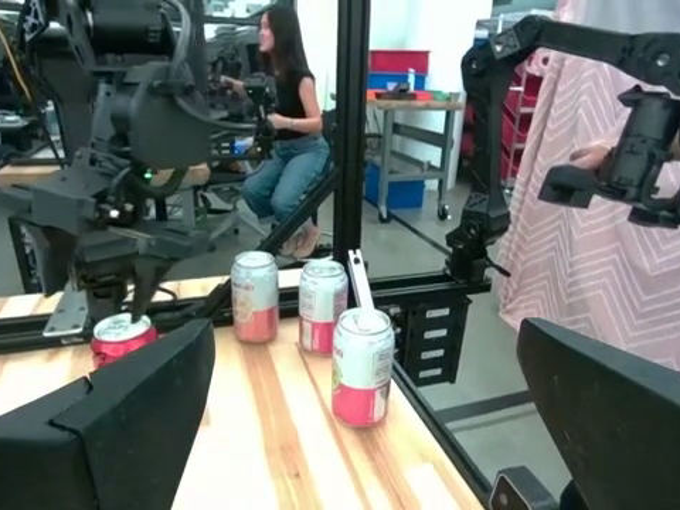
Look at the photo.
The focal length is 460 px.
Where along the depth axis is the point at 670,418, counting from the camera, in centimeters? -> 6.7 centimeters.
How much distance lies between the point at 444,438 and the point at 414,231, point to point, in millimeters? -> 2828 millimeters.
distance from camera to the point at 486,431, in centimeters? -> 172.8 centimeters.
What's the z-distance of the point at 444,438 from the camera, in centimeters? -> 50.3 centimeters.
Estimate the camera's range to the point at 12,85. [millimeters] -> 3238 millimeters.
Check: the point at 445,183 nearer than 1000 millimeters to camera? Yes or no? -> No.
